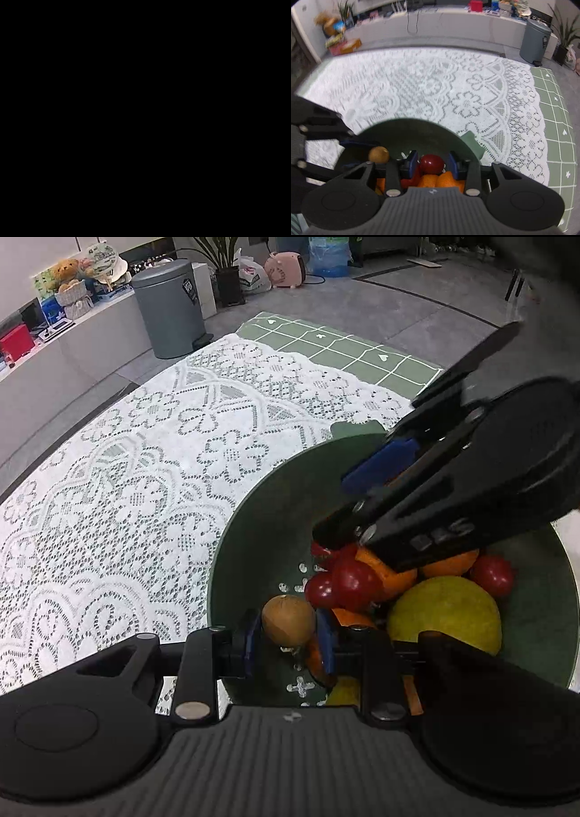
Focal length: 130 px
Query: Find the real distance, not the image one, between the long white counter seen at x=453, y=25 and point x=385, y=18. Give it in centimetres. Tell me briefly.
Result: About 83.1cm apart.
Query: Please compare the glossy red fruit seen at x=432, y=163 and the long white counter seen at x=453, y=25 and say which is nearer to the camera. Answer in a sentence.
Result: I'd say the glossy red fruit.
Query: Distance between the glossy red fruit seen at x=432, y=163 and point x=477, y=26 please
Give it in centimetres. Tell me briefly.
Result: Roughly 140.9cm in a straight line.
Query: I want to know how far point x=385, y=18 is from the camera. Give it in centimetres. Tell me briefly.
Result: 120.8cm from the camera.
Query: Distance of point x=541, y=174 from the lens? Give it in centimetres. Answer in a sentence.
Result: It's about 17.2cm away.
